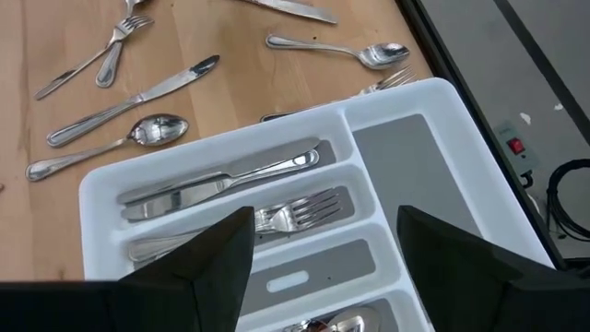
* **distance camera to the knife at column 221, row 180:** 31.9 centimetres
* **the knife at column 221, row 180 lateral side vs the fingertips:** Left
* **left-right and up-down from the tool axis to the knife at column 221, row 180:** Left: 8.9 centimetres and down: 6.9 centimetres
